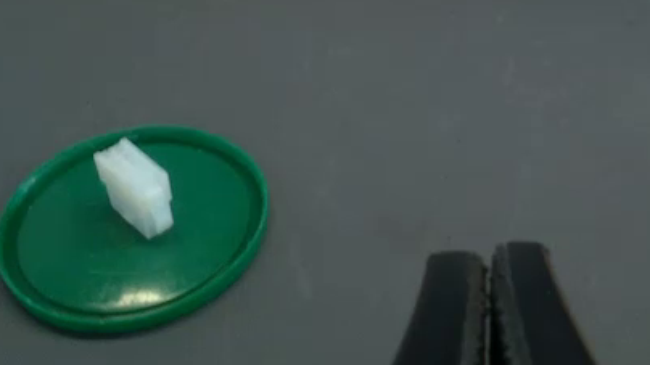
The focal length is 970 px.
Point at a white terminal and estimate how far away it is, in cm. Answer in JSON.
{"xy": [135, 180], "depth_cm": 32.1}
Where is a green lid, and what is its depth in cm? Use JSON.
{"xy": [74, 261], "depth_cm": 32.2}
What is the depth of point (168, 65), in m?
0.404
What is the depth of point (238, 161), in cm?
35.5
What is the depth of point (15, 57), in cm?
40.7
